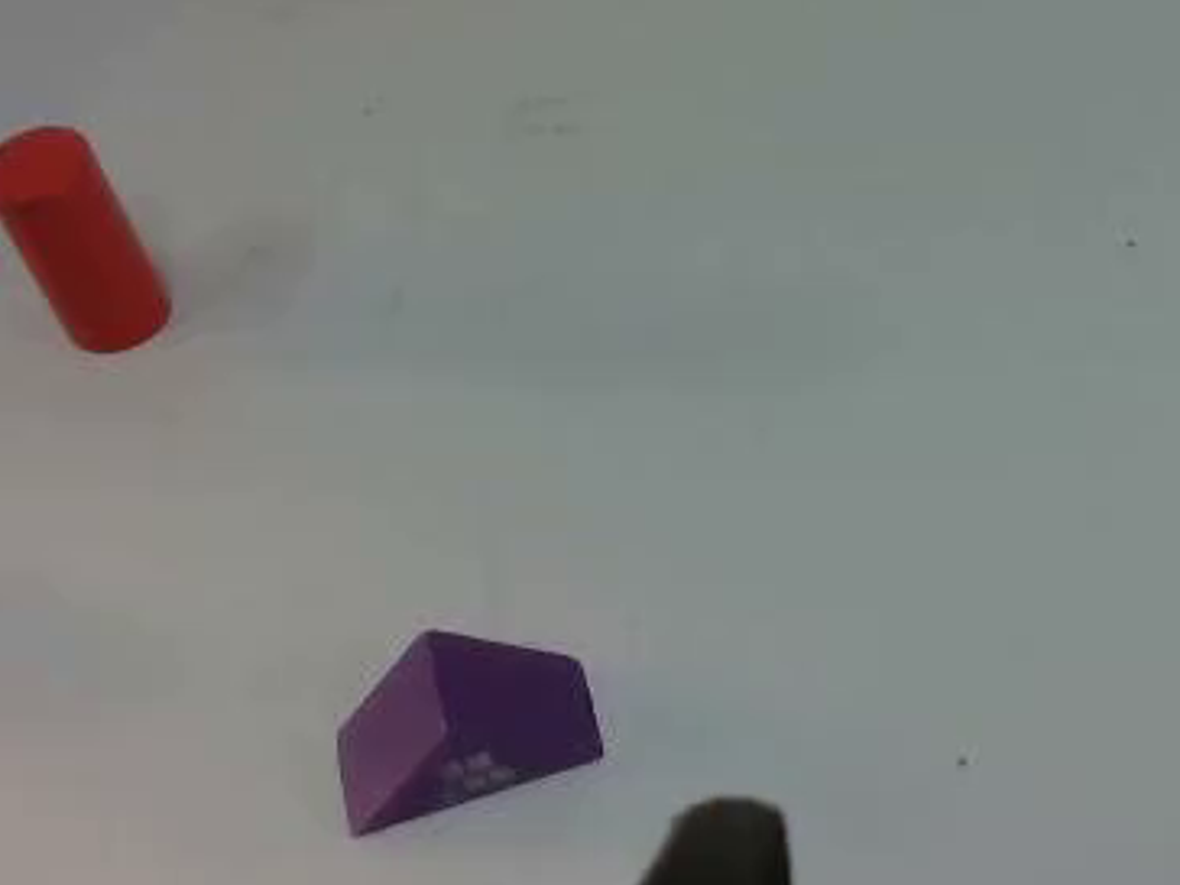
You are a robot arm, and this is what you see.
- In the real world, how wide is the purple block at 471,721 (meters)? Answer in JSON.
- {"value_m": 0.04}
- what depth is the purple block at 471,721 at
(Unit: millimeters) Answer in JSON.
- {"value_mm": 431}
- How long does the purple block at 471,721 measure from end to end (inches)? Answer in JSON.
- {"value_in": 2}
